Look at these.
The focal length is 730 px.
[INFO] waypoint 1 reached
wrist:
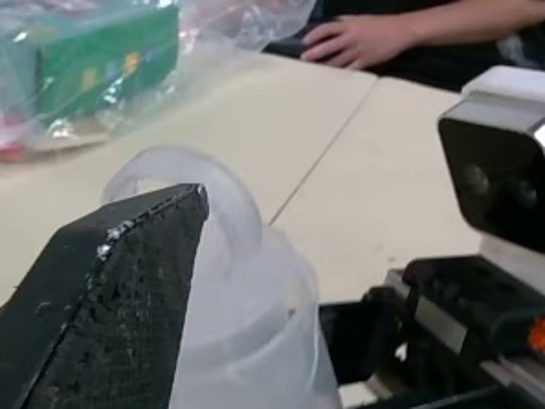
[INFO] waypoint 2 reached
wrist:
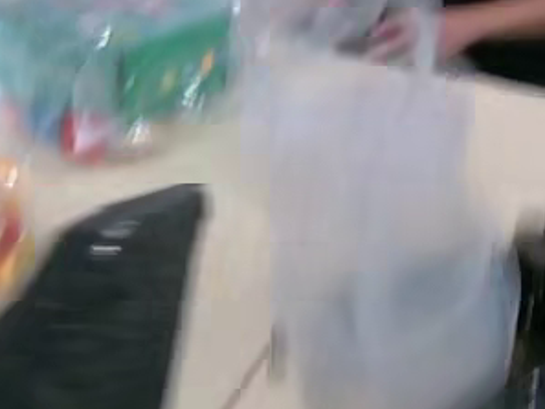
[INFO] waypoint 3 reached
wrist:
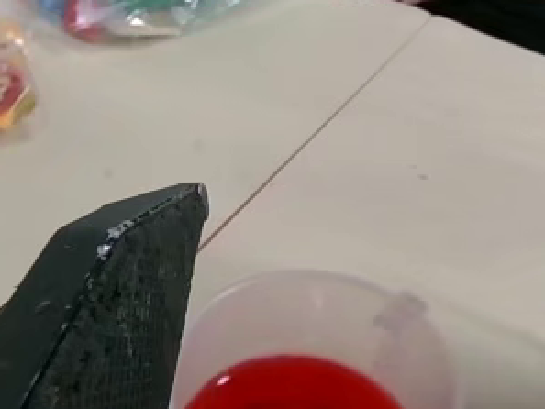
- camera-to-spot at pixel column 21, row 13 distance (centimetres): 57.7
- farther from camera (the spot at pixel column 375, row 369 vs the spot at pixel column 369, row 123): spot at pixel column 369, row 123
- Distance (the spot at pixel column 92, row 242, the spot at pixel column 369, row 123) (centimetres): 47.1
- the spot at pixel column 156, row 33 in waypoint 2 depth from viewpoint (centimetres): 51.5
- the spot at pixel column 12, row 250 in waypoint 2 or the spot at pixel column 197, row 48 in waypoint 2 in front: spot at pixel column 12, row 250 in waypoint 2
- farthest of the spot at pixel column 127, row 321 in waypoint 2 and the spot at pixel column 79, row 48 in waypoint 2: spot at pixel column 79, row 48 in waypoint 2
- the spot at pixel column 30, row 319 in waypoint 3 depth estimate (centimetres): 6.8
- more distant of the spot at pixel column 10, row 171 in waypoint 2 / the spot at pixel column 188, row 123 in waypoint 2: spot at pixel column 188, row 123 in waypoint 2
